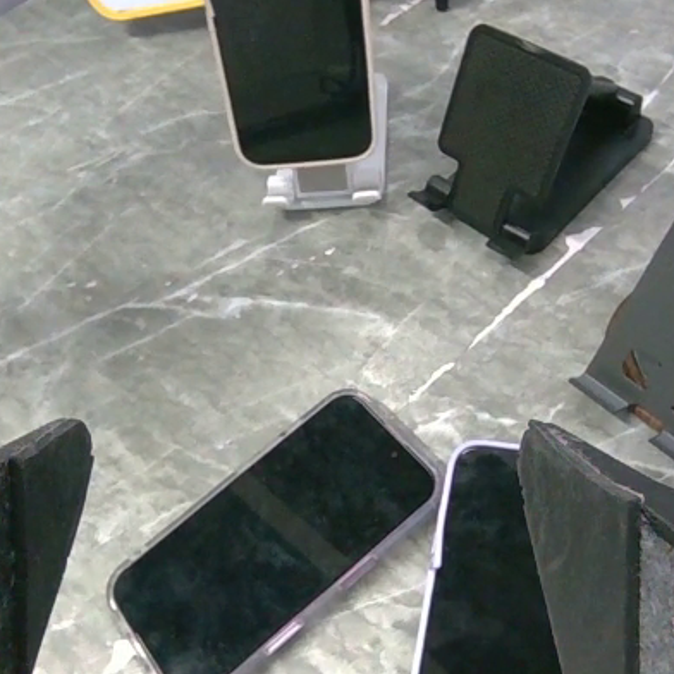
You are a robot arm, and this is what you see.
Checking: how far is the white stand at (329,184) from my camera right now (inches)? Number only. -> 16.7
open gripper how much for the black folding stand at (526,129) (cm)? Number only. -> 9.7
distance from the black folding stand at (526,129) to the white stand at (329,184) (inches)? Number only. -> 4.6
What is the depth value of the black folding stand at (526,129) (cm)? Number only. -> 35.8
